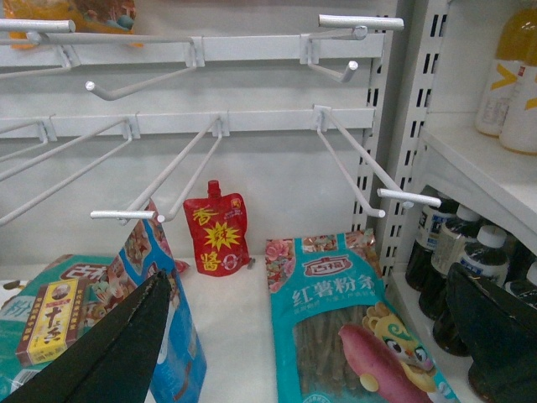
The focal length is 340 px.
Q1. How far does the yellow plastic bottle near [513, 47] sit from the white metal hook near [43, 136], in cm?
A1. 64.5 centimetres.

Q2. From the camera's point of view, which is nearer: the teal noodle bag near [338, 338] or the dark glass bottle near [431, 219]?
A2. The teal noodle bag.

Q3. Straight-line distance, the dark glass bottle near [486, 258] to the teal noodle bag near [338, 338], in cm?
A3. 21.7 centimetres.

